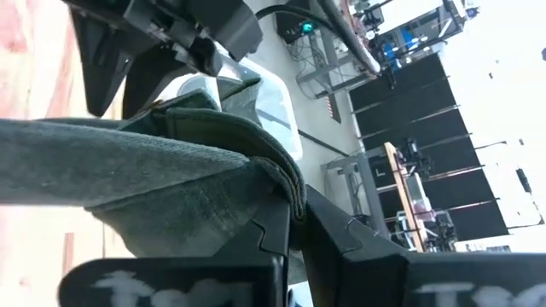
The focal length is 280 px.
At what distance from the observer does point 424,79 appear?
380.2 centimetres

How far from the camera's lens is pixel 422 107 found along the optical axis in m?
3.775

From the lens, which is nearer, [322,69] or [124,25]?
[124,25]

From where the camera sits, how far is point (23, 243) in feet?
0.970

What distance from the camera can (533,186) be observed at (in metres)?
3.098

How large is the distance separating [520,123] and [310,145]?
2.486 metres

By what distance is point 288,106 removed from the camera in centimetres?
62.6

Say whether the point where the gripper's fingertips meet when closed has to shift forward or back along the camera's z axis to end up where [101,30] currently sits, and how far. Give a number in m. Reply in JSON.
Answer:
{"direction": "forward", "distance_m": 0.072}

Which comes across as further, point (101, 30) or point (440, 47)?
point (440, 47)

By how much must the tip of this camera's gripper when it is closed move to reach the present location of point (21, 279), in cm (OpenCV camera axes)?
(-27.0, 11.2, 17.8)

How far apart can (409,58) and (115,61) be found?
14.260 ft

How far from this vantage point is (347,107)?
4.335 meters

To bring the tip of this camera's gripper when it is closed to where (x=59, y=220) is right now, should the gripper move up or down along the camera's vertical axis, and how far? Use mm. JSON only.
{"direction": "down", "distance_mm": 61}

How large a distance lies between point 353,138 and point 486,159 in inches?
66.12

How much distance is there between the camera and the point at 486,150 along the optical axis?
11.025ft

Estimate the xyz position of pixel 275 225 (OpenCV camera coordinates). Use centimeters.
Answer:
(0.1, 1.8, 7.1)

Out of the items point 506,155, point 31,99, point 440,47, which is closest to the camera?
point 31,99

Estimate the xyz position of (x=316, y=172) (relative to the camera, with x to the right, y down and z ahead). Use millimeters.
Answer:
(539, 222, 3286)

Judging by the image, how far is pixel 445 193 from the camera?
3487 millimetres

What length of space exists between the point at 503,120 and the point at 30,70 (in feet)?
14.152

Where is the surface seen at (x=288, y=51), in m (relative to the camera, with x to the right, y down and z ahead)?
(0.232, -1.351, 3.666)

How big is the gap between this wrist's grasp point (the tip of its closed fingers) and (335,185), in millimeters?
3518

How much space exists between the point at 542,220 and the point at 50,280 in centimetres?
428.5

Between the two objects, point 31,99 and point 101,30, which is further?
point 31,99

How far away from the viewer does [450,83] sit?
11.967 feet

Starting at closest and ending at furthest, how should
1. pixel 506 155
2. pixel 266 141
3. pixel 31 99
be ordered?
pixel 266 141 < pixel 31 99 < pixel 506 155

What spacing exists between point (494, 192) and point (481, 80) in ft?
4.592
